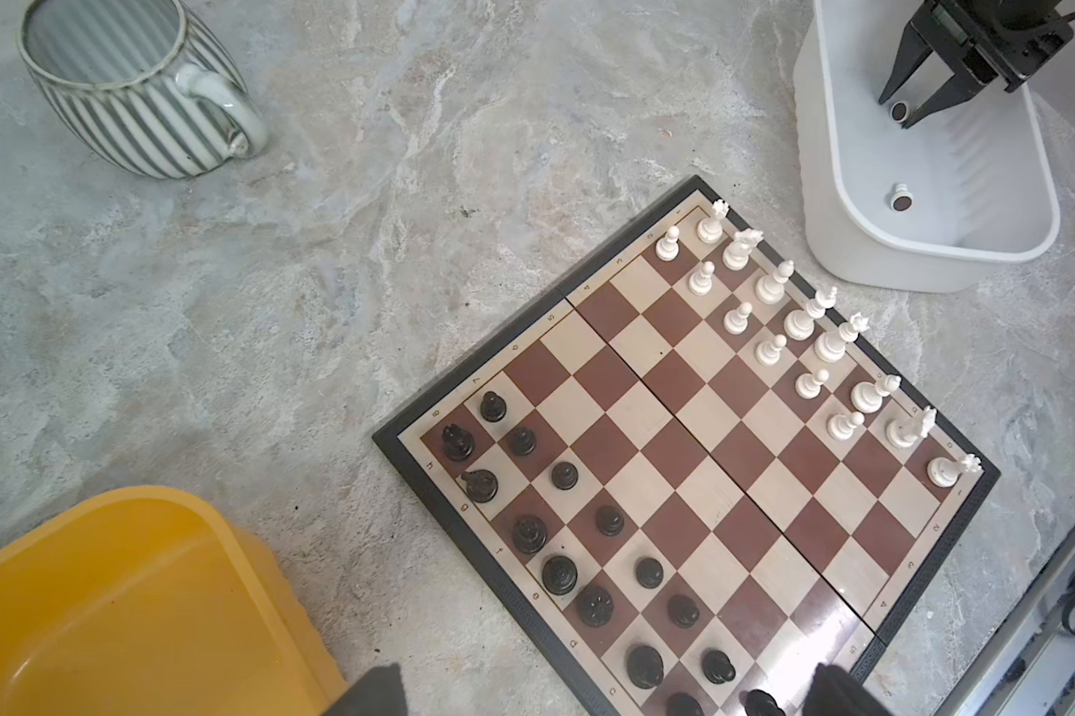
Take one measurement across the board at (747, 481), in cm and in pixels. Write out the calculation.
Real size ≈ 29.1 cm
Endpoints: (540, 649), (891, 365)
Size in the image = √((891 − 540)² + (649 − 365)²) = 452 px
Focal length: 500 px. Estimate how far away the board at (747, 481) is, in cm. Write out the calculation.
Distance from the camera = focal length × real size / size in the image = 500 × 29.1 / 452 = 32.2 cm
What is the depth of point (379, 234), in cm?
35.7
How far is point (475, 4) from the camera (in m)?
0.434
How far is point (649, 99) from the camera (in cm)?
42.3
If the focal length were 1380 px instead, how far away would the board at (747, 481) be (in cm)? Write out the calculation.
Distance from the camera = focal length × real size / size in the image = 1380 × 29.1 / 452 = 88.8 cm
